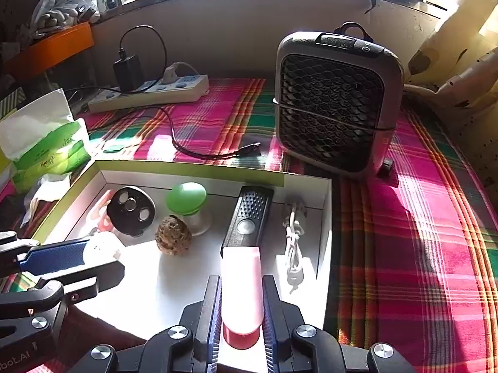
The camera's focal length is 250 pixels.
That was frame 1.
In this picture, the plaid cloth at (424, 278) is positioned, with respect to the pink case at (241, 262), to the right.
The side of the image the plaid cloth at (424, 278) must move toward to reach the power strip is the left.
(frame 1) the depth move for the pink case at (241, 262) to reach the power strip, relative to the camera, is farther
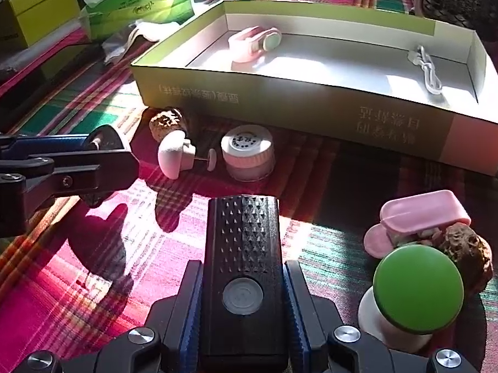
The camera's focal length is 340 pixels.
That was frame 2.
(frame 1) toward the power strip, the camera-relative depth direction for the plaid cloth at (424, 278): farther
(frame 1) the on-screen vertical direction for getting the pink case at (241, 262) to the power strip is up
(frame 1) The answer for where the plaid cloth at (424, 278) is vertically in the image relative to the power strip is down.
